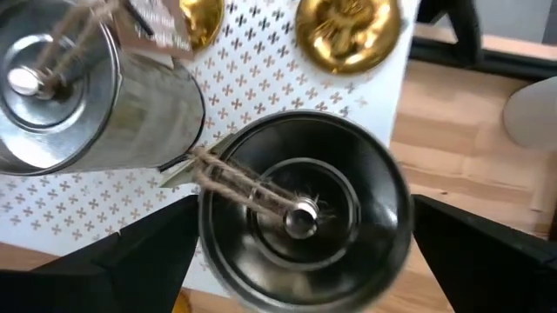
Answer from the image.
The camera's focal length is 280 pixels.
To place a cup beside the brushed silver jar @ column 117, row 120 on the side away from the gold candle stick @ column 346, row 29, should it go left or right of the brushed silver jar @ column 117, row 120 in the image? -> left
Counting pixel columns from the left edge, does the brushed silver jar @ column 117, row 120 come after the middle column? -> no
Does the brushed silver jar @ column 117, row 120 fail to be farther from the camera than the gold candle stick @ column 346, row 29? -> yes
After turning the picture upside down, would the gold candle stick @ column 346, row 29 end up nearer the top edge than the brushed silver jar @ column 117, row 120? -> no
